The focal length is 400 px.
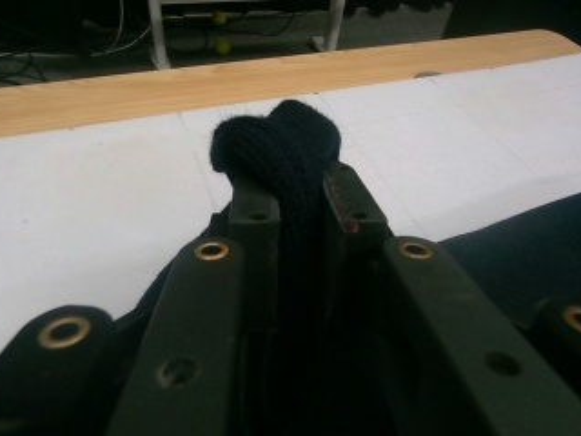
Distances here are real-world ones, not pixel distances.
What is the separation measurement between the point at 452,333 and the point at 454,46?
51.0cm

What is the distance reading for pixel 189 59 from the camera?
1.648 m

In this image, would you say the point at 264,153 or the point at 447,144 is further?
the point at 447,144

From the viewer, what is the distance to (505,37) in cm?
51.7

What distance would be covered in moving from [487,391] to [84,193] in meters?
0.252

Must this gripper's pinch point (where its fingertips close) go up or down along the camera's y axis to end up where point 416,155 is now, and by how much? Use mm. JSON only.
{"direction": "up", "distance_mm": 44}

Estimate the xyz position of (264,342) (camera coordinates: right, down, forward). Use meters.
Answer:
(-0.006, 0.029, 0.093)

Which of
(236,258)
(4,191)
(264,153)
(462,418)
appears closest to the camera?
(462,418)

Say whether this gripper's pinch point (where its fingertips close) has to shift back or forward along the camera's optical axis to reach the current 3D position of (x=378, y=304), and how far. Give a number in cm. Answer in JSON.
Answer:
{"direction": "back", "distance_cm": 2.7}

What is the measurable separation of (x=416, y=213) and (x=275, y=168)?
0.629ft

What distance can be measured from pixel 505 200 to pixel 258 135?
24.8cm

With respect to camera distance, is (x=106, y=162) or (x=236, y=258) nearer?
(x=236, y=258)

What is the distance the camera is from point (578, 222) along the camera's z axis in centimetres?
25.4

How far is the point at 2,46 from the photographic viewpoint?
1446mm

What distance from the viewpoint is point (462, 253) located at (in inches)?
8.86

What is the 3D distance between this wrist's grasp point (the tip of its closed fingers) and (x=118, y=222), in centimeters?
16.1

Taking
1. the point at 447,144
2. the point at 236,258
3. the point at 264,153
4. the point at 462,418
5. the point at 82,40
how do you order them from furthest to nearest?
the point at 82,40 > the point at 447,144 > the point at 264,153 > the point at 236,258 > the point at 462,418

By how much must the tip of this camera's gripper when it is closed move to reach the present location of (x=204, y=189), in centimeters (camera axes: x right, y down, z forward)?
(-5.6, -1.4, 15.0)

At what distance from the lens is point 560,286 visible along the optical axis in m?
0.223

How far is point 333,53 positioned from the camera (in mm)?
437

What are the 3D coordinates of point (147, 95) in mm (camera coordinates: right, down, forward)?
(-129, -111, 349)

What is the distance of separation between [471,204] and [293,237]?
22.3 centimetres

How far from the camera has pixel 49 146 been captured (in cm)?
26.7

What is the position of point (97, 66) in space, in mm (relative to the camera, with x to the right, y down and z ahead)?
(-766, -600, 1514)

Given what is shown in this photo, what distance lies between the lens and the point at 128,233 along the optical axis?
0.228 meters

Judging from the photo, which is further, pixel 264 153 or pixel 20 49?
pixel 20 49
